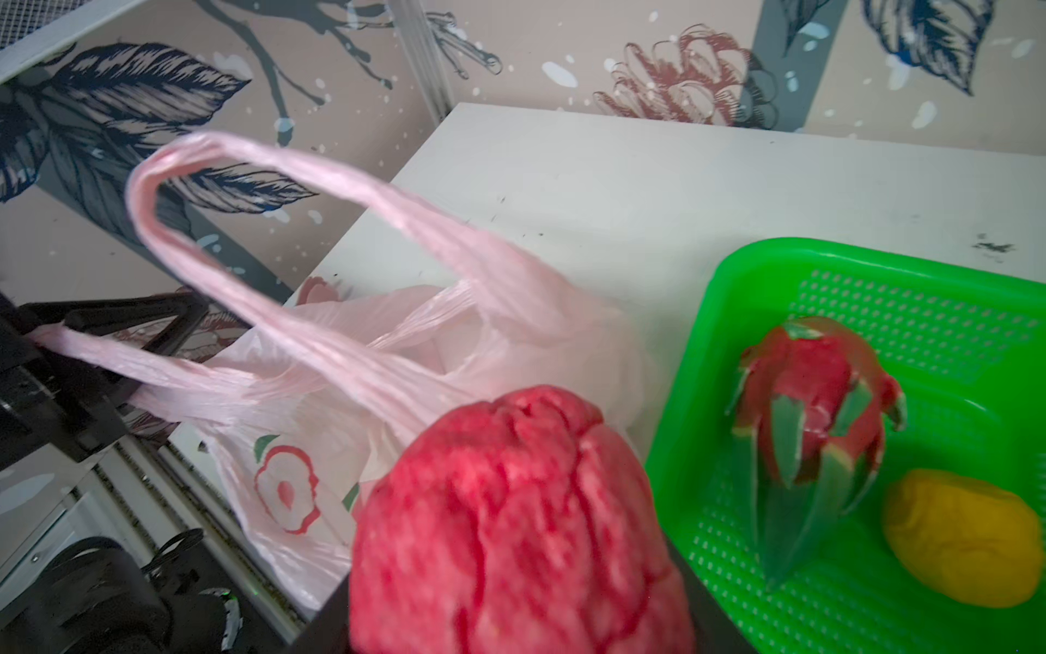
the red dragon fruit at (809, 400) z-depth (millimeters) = 245
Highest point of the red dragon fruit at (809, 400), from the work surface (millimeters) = 102
